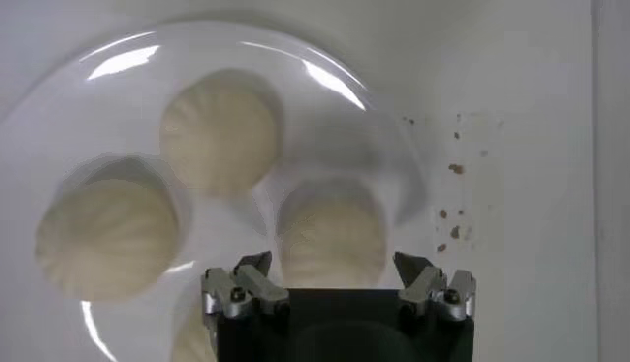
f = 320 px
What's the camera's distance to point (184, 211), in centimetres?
23.0

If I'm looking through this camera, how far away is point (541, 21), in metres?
0.292

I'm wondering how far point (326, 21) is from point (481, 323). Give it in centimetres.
28.7

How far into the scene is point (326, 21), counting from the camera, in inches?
10.1

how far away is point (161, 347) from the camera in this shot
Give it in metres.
0.226

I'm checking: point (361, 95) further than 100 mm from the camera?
yes

